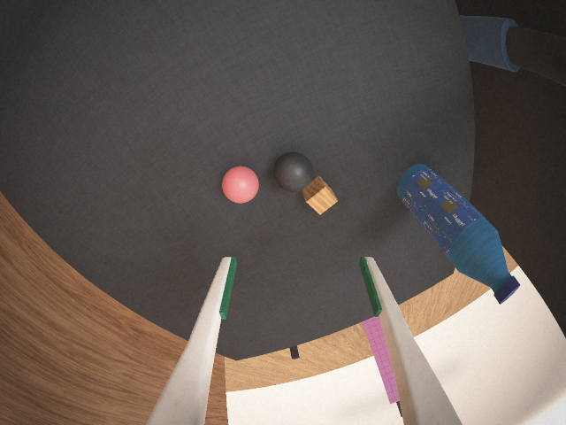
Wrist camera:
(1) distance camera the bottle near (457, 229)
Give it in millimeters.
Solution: It's roughly 194 millimeters from the lens.
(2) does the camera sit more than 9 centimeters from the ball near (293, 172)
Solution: yes
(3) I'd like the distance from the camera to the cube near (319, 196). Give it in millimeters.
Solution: It's roughly 256 millimeters from the lens.
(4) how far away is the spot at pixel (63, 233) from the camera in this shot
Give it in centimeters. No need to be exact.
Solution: The camera is 26 centimeters from the spot at pixel (63, 233).
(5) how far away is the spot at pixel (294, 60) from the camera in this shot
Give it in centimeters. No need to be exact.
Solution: About 19 centimeters.
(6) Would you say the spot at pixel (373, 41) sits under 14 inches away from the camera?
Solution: yes
